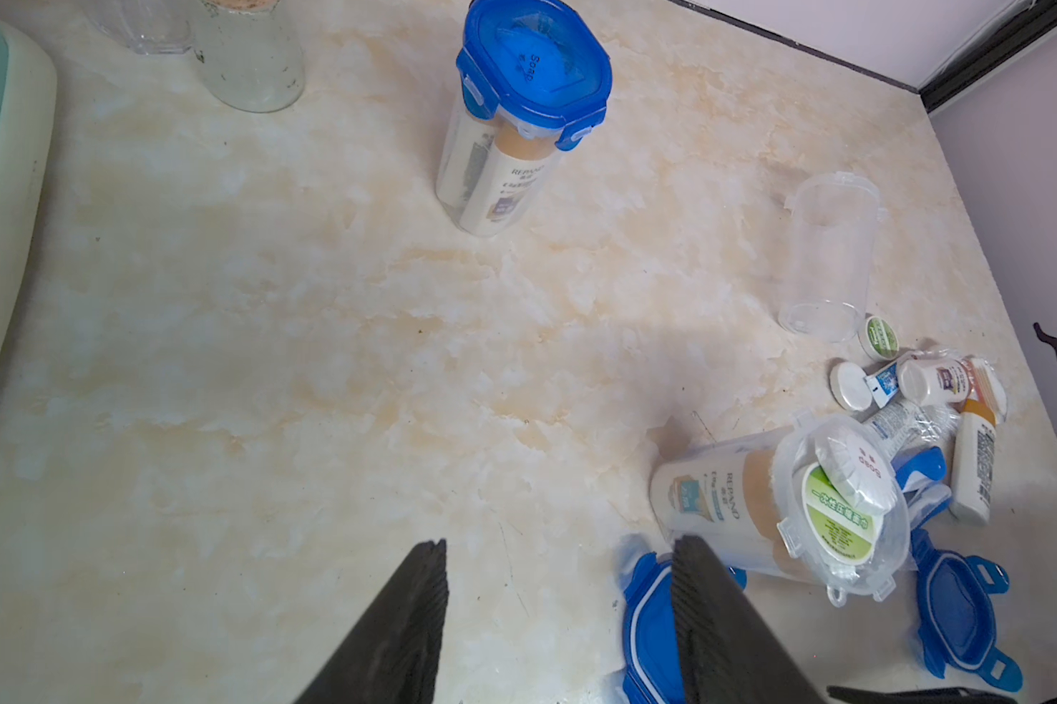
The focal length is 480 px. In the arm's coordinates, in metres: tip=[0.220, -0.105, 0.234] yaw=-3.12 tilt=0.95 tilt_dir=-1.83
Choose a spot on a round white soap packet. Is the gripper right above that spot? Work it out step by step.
Round white soap packet: pixel (854, 464)
Spot straight below the gripper: (420, 543)
Gap right in the image ≈ 0.192 m
Gap up in the image ≈ 0.034 m
Image right, in the arm's axes = (cos(yaw), sin(yaw)) = (cos(-3.12), sin(-3.12)) = (-1.000, -0.022)
Image up, in the arm's axes = (-sin(yaw), cos(yaw)) = (0.022, -1.000)
Move = gap right × image right + gap up × image up = 0.192 × (-1.000, -0.022) + 0.034 × (0.022, -1.000) = (-0.191, -0.038) m
Target = tip + move = (0.220, -0.105) + (-0.191, -0.038) = (0.029, -0.143) m
Length of the move = √((-0.191)² + (-0.038)²) = 0.195 m
Lined up (within 0.02 m)? 0.195 ≥ 0.02, so no
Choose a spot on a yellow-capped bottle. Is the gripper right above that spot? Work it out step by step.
Yellow-capped bottle: pixel (709, 501)
Spot straight below the gripper: (420, 543)
Gap right in the image ≈ 0.161 m
Gap up in the image ≈ 0.021 m
Image right, in the arm's axes = (cos(yaw), sin(yaw)) = (cos(-3.12), sin(-3.12)) = (-1.000, -0.022)
Image up, in the arm's axes = (-sin(yaw), cos(yaw)) = (0.022, -1.000)
Move = gap right × image right + gap up × image up = 0.161 × (-1.000, -0.022) + 0.021 × (0.022, -1.000) = (-0.161, -0.025) m
Target = tip + move = (0.220, -0.105) + (-0.161, -0.025) = (0.059, -0.130) m
Length of the move = √((-0.161)² + (-0.025)²) = 0.163 m
Lined up (within 0.02 m)? 0.163 ≥ 0.02, so no
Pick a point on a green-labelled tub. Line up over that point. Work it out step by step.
Green-labelled tub: pixel (835, 516)
Spot straight below the gripper: (420, 543)
Gap right in the image ≈ 0.181 m
Gap up in the image ≈ 0.011 m
Image right, in the arm's axes = (cos(yaw), sin(yaw)) = (cos(-3.12), sin(-3.12)) = (-1.000, -0.022)
Image up, in the arm's axes = (-sin(yaw), cos(yaw)) = (0.022, -1.000)
Move = gap right × image right + gap up × image up = 0.181 × (-1.000, -0.022) + 0.011 × (0.022, -1.000) = (-0.181, -0.015) m
Target = tip + move = (0.220, -0.105) + (-0.181, -0.015) = (0.039, -0.120) m
Length of the move = √((-0.181)² + (-0.015)²) = 0.182 m
Already lined up (within 0.02 m)? 0.182 ≥ 0.02, so no
